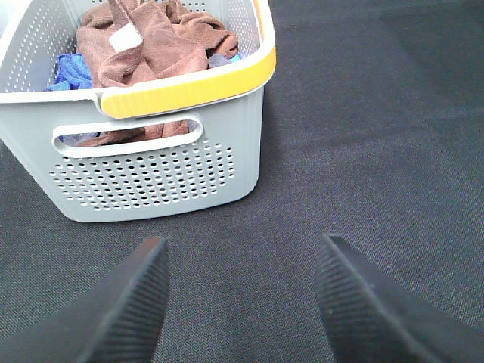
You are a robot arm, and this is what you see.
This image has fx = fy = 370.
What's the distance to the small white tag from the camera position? Roughly 0.446m
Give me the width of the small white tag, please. Roughly 0.035m
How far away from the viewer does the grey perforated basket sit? Roughly 0.366m
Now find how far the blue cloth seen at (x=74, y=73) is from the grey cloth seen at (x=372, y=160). Roughly 0.390m
